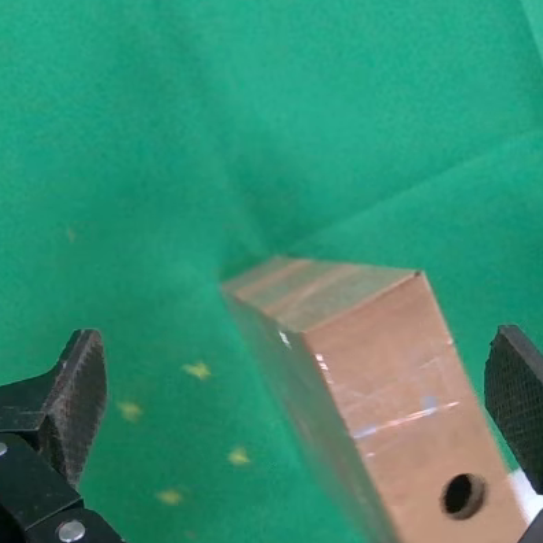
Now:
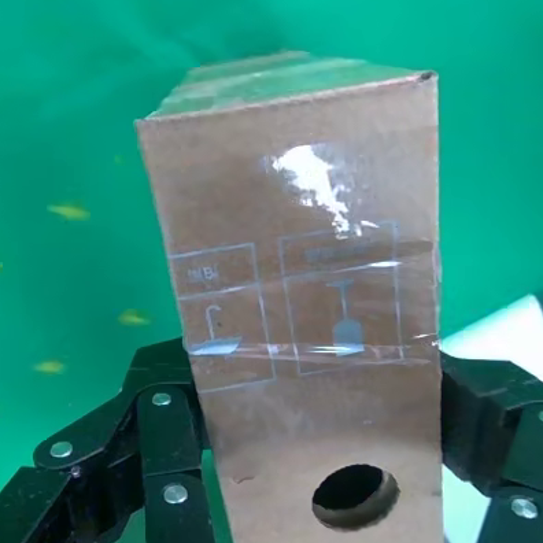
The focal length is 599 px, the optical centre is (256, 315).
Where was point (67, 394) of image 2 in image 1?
[176, 522]
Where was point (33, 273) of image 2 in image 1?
[157, 417]
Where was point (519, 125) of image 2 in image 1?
[521, 288]
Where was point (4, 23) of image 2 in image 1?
[154, 238]
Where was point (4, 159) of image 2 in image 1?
[145, 330]
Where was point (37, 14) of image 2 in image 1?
[176, 231]
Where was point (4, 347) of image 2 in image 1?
[129, 480]
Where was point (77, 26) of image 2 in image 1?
[202, 237]
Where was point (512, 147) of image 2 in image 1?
[518, 304]
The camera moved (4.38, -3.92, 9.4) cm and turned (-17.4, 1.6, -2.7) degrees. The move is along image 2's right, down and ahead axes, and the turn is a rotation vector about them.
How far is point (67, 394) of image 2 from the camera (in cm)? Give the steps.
Same point in image 1: (176, 522)
Lens distortion: small
Without the rotation = (176, 522) rotated by (17.4, -1.6, 2.7) degrees = (159, 329)
Parallax in x = 159 - 67 = 92 px
Pixels from centre = 159 - 256 = -97 px
Depth = (focal length * move right - pixels from centre * move ahead) / parallax = (599 * 4.38 - (-97) * 9.4) / 92 = (2623.62 - (-911.8)) / 92 = 3535.42 / 92 = 38.4 cm
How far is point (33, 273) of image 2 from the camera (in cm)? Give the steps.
Same point in image 1: (157, 417)
Lens distortion: small
Without the rotation = (157, 417) rotated by (17.4, -1.6, 2.7) degrees = (140, 229)
Parallax in x = 140 - 33 = 107 px
Pixels from centre = 140 - 256 = -116 px
Depth = (focal length * move right - pixels from centre * move ahead) / parallax = (599 * 4.38 - (-116) * 9.4) / 107 = (2623.62 - (-1090.4)) / 107 = 3714.02 / 107 = 34.7 cm
